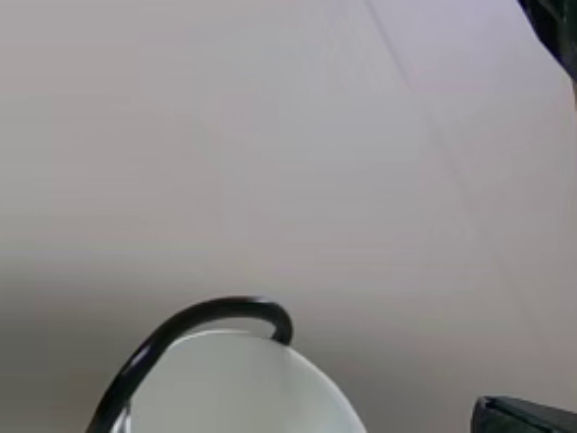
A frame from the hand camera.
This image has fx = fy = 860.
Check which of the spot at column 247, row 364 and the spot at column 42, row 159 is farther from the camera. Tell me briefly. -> Probably the spot at column 42, row 159.
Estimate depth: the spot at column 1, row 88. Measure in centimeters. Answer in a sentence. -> That's 44.5 cm.
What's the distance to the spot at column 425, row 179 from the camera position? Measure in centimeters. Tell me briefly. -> Depth: 52.7 cm.
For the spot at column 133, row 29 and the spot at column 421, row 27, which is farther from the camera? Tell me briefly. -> the spot at column 421, row 27
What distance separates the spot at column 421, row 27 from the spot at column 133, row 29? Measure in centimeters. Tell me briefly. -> Just about 21.5 cm.
